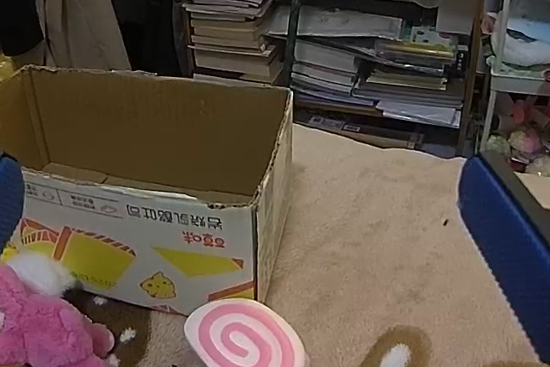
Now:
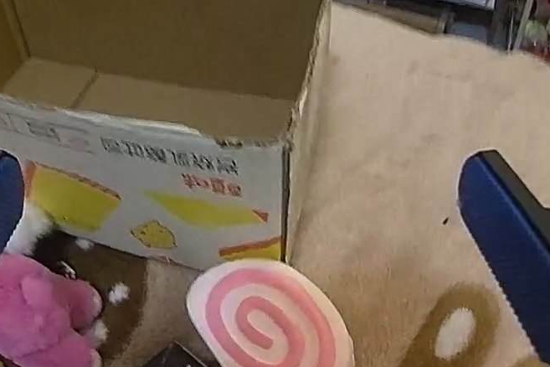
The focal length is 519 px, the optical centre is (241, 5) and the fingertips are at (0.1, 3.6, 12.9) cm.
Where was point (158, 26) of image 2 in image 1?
[160, 138]
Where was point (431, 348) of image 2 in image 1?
out of view
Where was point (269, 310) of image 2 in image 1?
[246, 331]
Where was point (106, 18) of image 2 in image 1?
[119, 131]
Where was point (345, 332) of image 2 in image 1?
[304, 352]
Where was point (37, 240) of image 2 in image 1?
[65, 291]
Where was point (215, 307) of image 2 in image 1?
[205, 330]
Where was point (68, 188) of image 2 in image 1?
[95, 250]
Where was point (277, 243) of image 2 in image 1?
[250, 287]
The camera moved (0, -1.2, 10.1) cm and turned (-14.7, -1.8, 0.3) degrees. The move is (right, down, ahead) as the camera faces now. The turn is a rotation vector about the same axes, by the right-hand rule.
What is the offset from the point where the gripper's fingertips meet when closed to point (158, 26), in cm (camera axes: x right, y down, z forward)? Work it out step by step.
Same point in image 1: (160, 138)
Lens distortion: too large to triangulate
Depth by eye ≈ 34.7 cm
Right of the camera = (x − centre x) × depth / focal length = (158 − 241) × 34.7 / 519 = -5.5 cm
Down from the camera = (y − centre y) × depth / focal length = (26 − 5) × 34.7 / 519 = 1.4 cm
Offset = (right, down, depth) − fingertips = (-5.5, 1.4, 34.7) − (0.1, 3.6, 12.9) = (-5.6, -2.2, 21.8) cm
Between the fingers? no
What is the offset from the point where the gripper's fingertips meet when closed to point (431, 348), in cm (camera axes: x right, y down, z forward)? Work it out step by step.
Same point in image 1: out of view, so can't triangulate
Depth by eye ≈ 20.1 cm
Right of the camera ≈ 9.3 cm
Down from the camera ≈ 16.8 cm
Offset = (right, down, depth) − fingertips = (9.3, 16.8, 20.1) − (0.1, 3.6, 12.9) = (9.2, 13.2, 7.2) cm
Between the fingers? no
